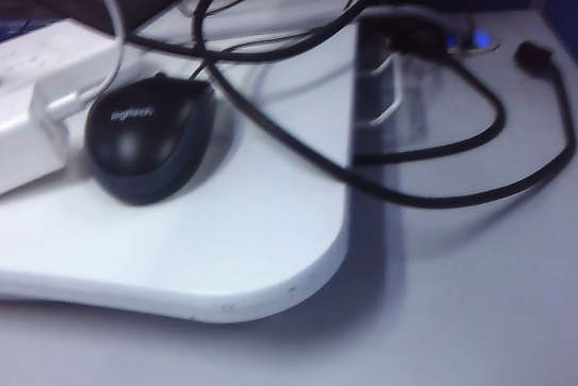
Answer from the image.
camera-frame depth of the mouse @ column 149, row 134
22.7 centimetres
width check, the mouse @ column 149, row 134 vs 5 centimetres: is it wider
yes
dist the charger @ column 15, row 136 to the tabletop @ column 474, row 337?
23.6 centimetres
